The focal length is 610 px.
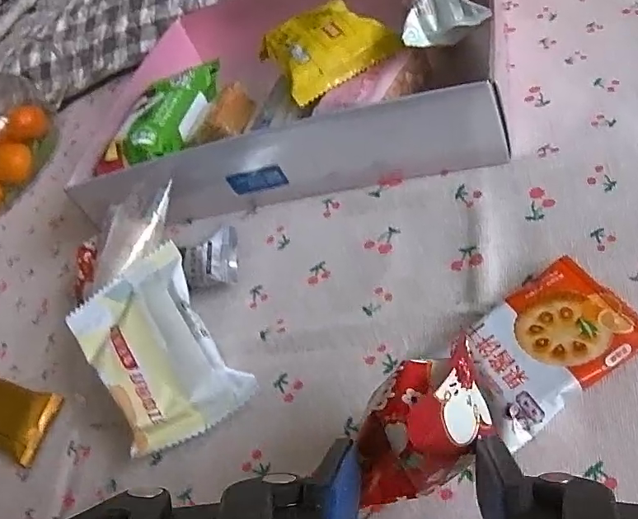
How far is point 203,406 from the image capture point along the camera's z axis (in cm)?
23.8

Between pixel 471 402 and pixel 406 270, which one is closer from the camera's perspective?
pixel 471 402

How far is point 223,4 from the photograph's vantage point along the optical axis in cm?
44.0

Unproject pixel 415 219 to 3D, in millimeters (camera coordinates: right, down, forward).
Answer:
(42, -18, 269)

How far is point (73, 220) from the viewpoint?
16.62 inches

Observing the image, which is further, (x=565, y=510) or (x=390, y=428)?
(x=390, y=428)

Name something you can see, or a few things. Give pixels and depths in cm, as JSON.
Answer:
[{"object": "red snack packet", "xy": [419, 426], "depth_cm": 12.3}, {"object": "orange cracker packet", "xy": [564, 330], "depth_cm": 19.2}]

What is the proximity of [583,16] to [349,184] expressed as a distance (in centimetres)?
18.0

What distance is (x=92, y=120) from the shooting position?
0.516 meters

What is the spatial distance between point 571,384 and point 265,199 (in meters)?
0.187

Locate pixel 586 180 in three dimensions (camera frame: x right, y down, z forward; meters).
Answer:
(0.112, -0.035, 0.243)

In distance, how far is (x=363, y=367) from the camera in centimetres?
23.0

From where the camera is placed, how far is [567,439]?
177 mm

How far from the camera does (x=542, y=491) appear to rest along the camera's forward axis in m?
0.090

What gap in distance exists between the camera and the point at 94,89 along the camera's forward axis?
54.7cm

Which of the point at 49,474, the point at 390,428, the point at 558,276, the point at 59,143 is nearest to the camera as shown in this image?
the point at 390,428

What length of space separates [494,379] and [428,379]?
73mm
